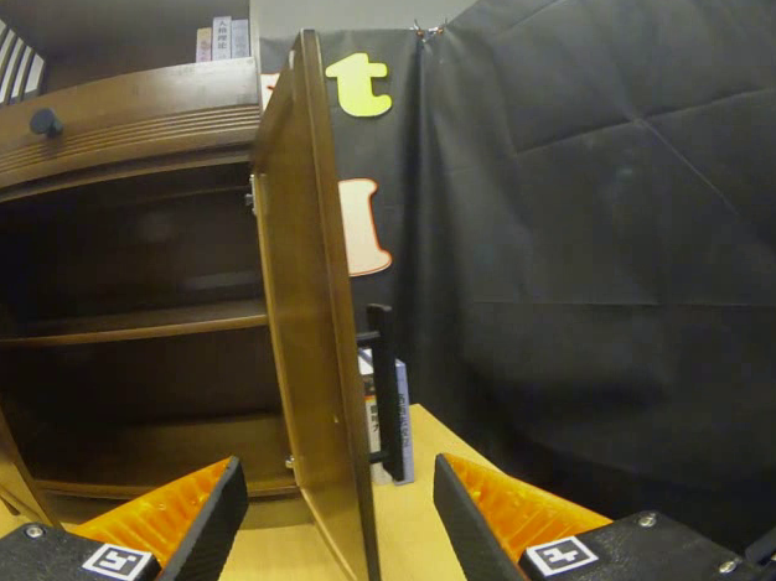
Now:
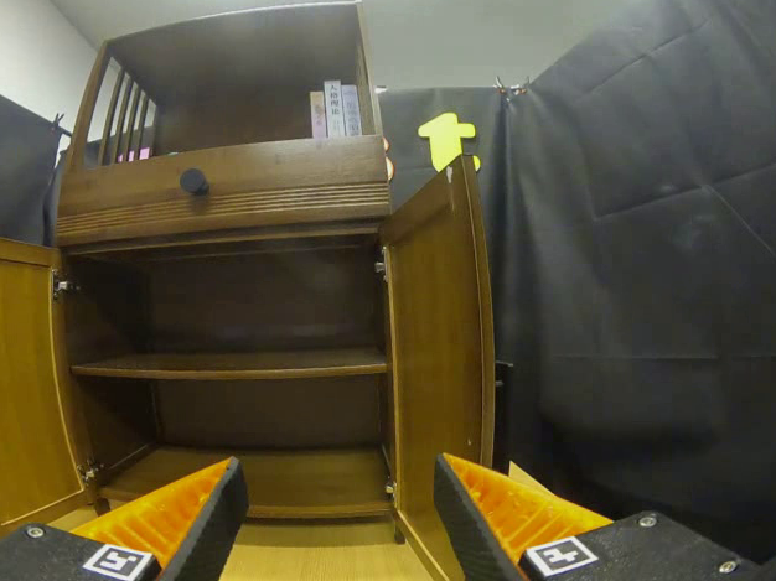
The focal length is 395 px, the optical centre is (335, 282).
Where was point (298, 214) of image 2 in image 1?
[155, 148]
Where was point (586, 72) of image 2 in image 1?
[508, 8]
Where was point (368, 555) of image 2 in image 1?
[281, 540]
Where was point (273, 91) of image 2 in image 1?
[164, 35]
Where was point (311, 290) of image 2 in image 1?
[199, 241]
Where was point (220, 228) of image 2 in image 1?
[74, 169]
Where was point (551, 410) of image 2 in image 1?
[475, 362]
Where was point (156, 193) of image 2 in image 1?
[13, 141]
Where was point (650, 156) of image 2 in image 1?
[576, 88]
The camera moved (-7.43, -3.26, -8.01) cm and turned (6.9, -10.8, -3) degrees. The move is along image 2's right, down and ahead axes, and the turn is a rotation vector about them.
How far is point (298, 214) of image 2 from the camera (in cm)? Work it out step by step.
In image 1: (155, 148)
Lens distortion: too large to triangulate
Depth ~ 56.5 cm
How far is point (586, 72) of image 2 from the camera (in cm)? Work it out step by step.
In image 1: (508, 8)
Lens distortion: too large to triangulate
Depth ~ 80.0 cm
